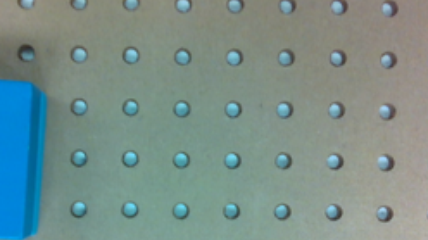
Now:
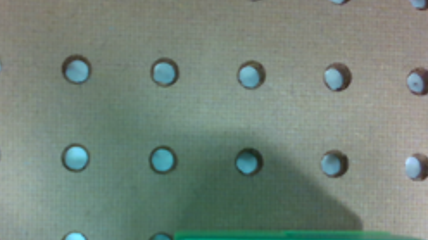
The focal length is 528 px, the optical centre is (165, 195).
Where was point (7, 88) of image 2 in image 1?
[141, 222]
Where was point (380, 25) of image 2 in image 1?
[359, 181]
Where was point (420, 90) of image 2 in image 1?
[385, 218]
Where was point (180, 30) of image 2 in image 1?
[240, 186]
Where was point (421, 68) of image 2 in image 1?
[385, 205]
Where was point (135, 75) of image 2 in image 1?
[214, 213]
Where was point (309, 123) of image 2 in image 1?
[317, 239]
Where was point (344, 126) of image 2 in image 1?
out of view
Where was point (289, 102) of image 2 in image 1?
[305, 227]
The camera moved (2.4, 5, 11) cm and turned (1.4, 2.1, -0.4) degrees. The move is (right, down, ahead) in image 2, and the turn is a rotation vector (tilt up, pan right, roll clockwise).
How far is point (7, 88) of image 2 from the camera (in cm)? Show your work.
In image 1: (141, 222)
Lens distortion: small
Without the rotation = (141, 222) rotated by (-1.4, -2.1, 0.4) degrees = (121, 235)
Disparity in y = 235 - 88 = 147 px
Pixels from centre = 235 - 195 = 40 px
Depth = (focal length * move down - pixels from centre * move ahead) / disparity = (528 * 5 - 40 * 11) / 147 = (2640 - 440) / 147 = 2200 / 147 = 15.0 cm
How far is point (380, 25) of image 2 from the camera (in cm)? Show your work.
In image 1: (359, 181)
Lens distortion: small
Without the rotation = (359, 181) rotated by (-1.4, -2.1, 0.4) degrees = (337, 195)
Disparity in y = 195 - 25 = 170 px
Pixels from centre = 195 - 195 = 0 px
Depth = (focal length * move down - pixels from centre * move ahead) / disparity = (528 * 5 - 0 * 11) / 170 = (2640 - 0) / 170 = 2640 / 170 = 15.5 cm
